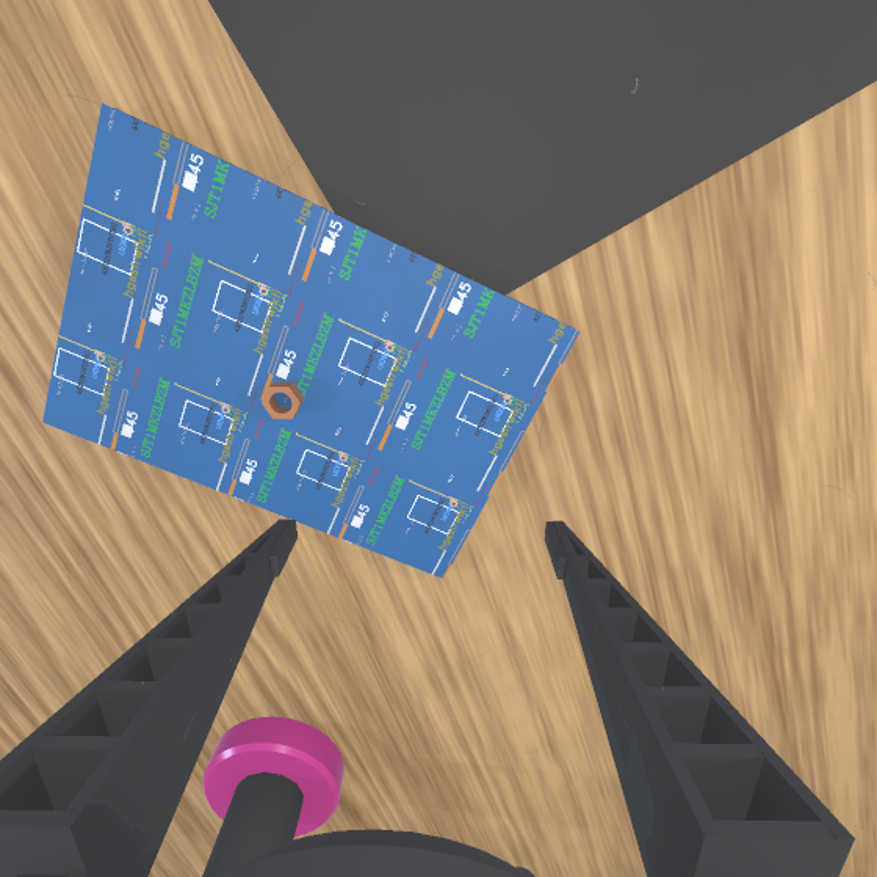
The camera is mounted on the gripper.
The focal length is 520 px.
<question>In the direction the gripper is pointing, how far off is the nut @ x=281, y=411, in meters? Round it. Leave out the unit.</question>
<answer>0.09</answer>
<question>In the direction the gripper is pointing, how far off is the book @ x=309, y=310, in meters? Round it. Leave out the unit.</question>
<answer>0.10</answer>
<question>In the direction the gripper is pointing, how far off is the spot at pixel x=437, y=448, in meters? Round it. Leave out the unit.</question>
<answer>0.10</answer>
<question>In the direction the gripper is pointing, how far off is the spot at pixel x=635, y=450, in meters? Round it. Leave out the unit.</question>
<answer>0.11</answer>
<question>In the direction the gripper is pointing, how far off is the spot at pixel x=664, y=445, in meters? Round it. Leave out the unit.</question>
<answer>0.11</answer>
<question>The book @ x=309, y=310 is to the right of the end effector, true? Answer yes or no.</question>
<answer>No</answer>
